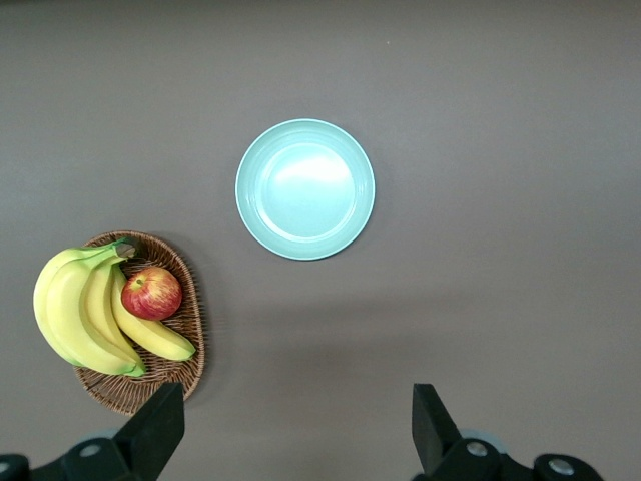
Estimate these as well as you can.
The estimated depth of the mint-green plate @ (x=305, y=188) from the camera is 56.4 centimeters.
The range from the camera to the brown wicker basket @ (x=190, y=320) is 57.8 centimeters.
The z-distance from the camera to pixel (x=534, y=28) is 54.0 centimeters.
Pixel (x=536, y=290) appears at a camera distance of 56.8 centimeters.
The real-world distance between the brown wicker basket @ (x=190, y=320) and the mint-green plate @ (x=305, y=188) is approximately 25.9 centimeters.
